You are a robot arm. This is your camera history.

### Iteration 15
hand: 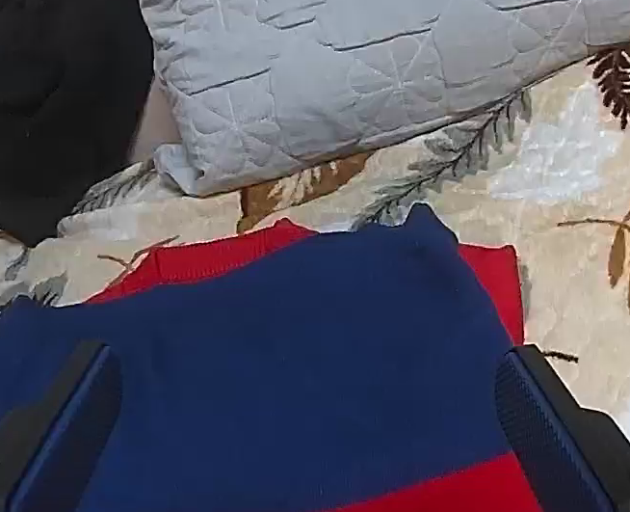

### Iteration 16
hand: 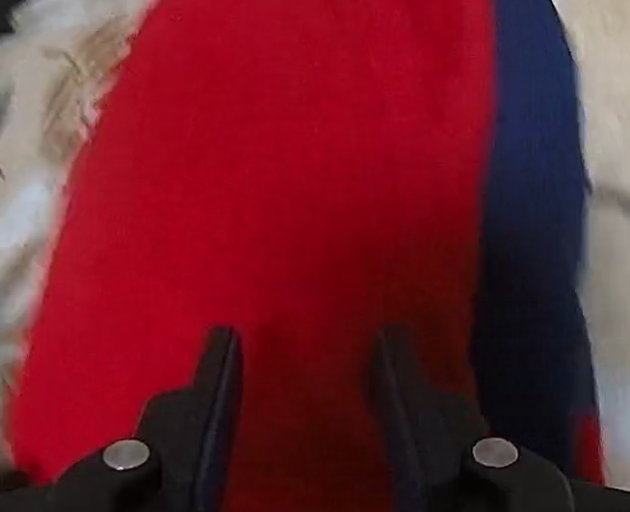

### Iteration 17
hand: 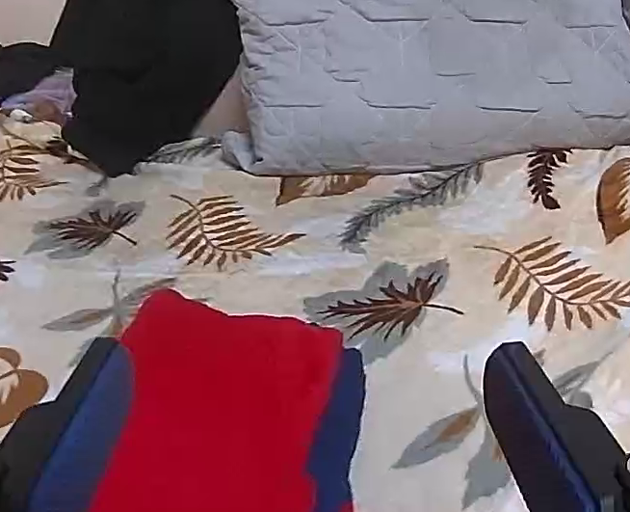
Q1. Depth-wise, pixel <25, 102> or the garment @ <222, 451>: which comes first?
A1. The garment @ <222, 451>.

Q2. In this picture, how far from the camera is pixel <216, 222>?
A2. 28.1 inches.

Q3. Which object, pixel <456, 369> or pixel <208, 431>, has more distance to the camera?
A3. Pixel <456, 369>.

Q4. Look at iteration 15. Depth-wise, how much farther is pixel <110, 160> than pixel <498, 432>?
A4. 16.4 inches.

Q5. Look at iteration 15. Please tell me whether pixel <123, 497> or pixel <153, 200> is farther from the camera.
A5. Pixel <153, 200>.

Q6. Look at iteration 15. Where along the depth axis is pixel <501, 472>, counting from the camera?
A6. 8.6 inches.

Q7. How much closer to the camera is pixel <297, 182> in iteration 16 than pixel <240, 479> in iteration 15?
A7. 3.7 inches.

